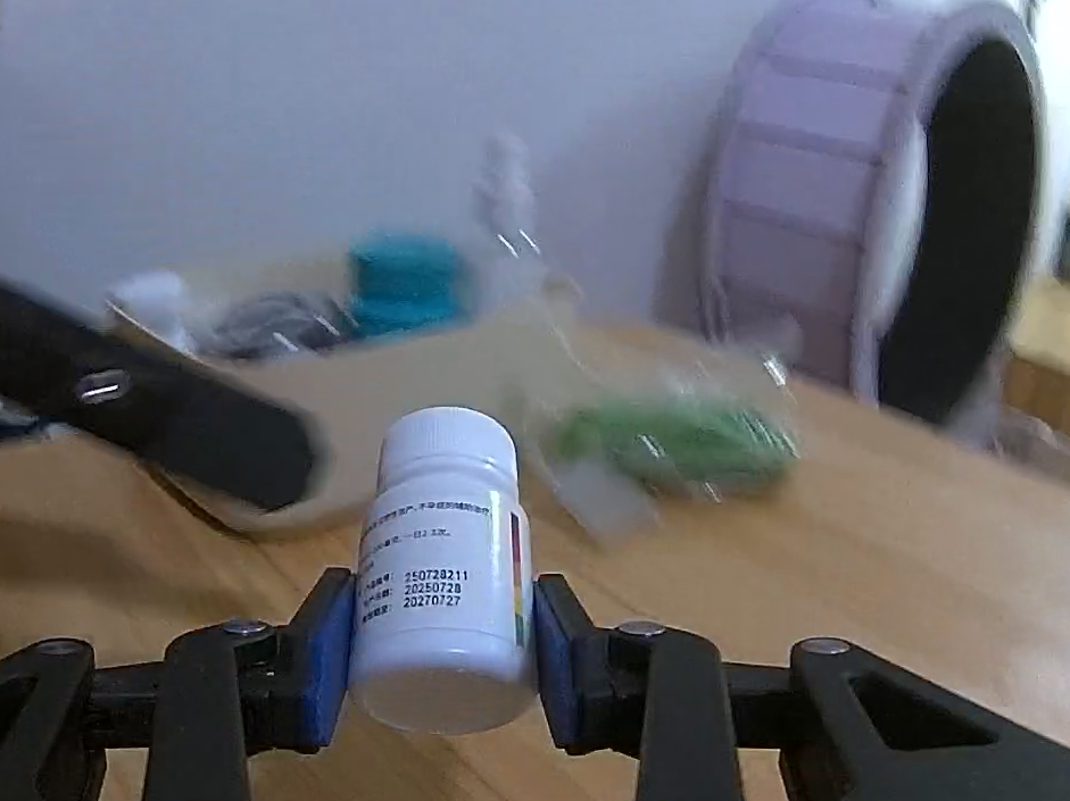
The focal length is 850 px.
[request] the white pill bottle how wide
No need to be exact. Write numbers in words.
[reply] twenty-nine millimetres
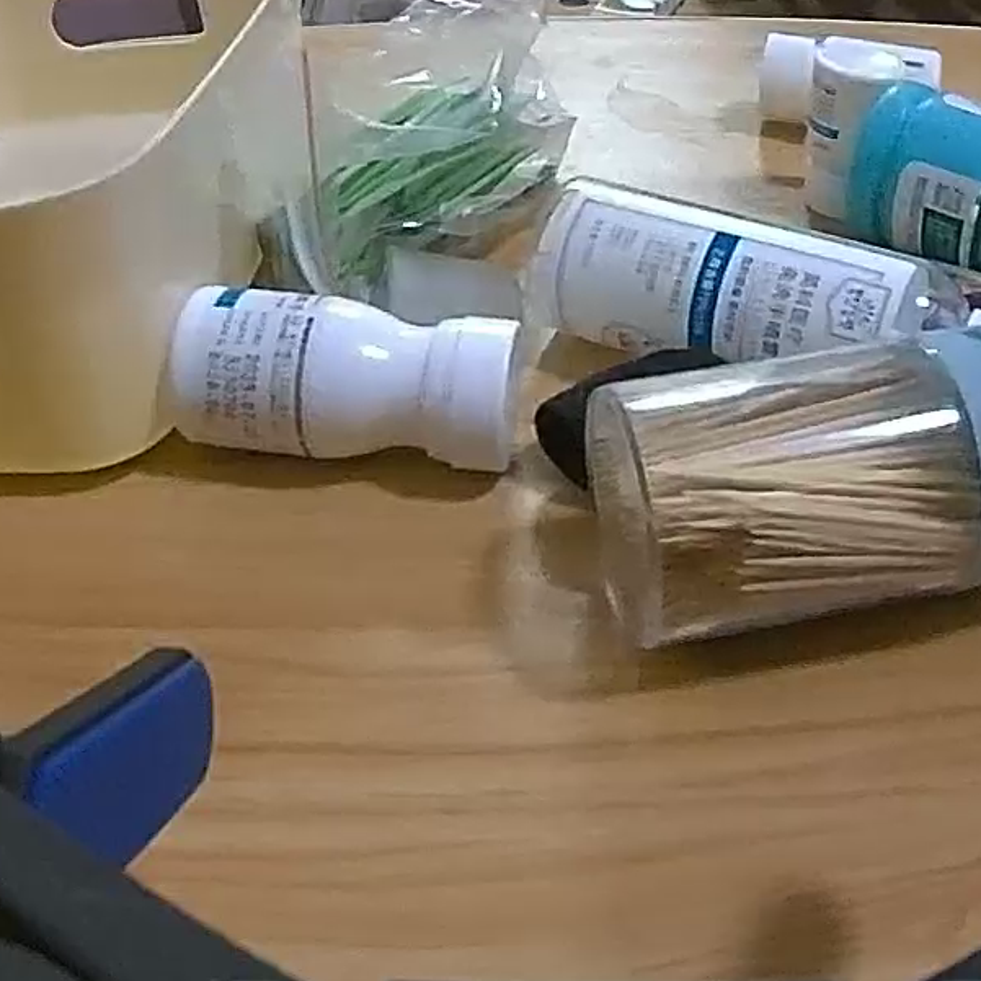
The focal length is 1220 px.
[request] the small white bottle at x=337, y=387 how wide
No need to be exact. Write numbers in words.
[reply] thirty-two millimetres
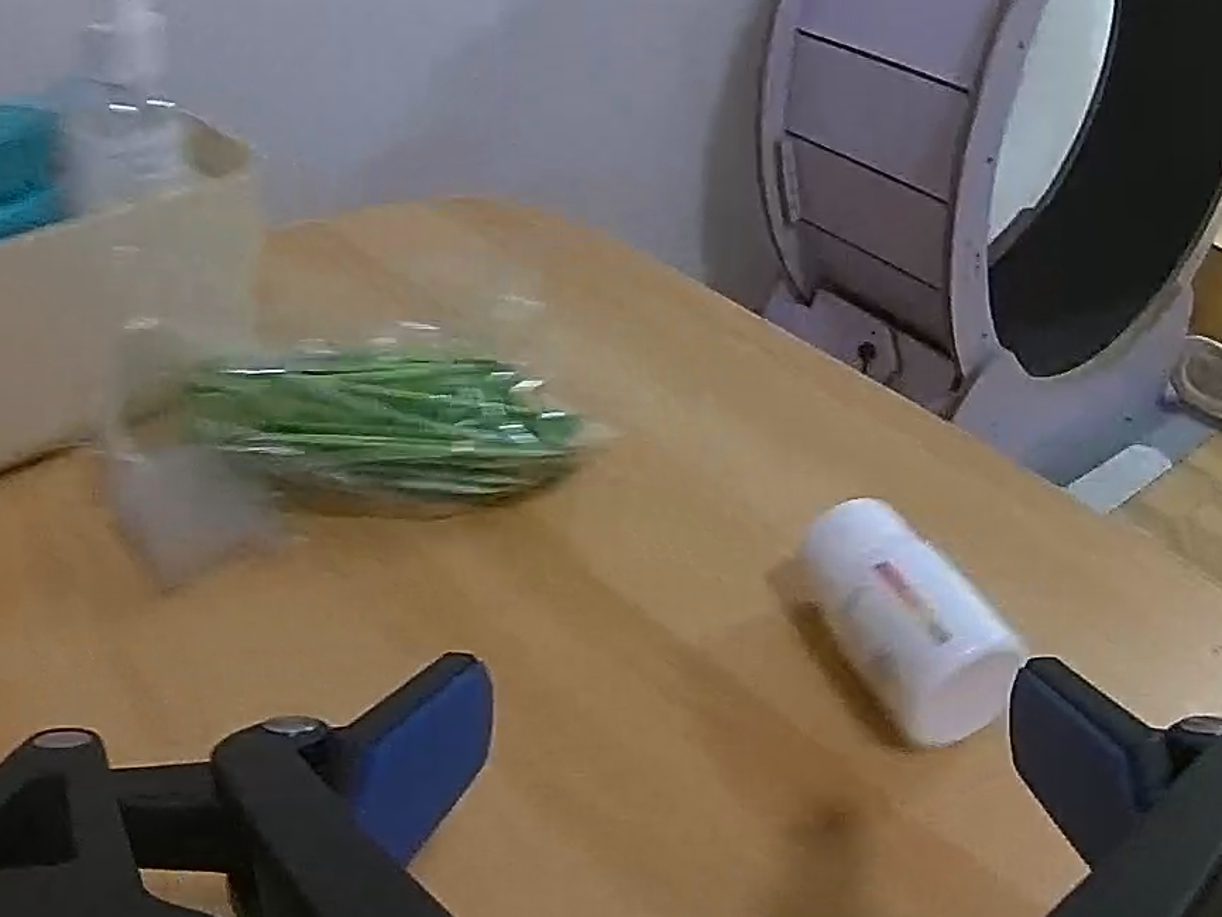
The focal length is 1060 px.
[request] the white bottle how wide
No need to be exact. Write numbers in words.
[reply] thirty-three millimetres
